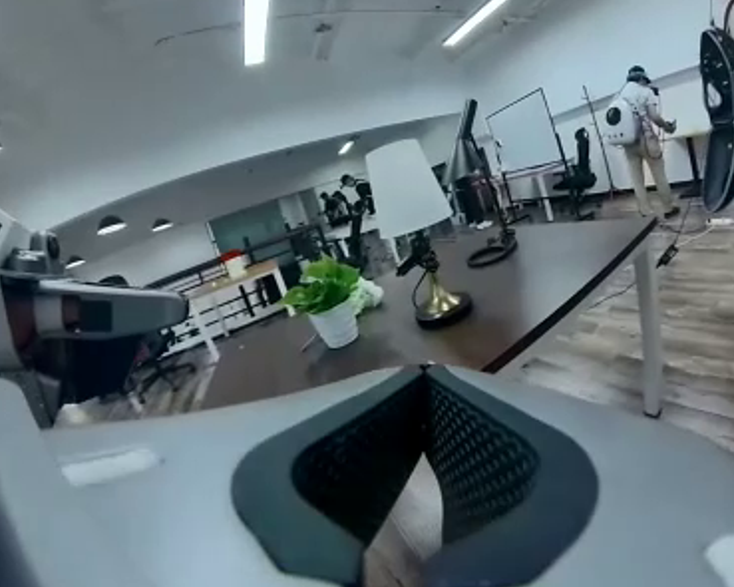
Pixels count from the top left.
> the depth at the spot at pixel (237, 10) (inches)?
About 85.6 inches.
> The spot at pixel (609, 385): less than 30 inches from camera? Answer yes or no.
No.
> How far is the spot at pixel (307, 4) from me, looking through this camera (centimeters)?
233.9 centimeters.
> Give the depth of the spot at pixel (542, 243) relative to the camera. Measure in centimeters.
It's roughly 78.1 centimeters from the lens.
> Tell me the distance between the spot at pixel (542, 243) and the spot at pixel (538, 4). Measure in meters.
Close to 4.212 meters.
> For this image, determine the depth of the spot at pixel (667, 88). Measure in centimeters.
Depth: 171.7 centimeters.
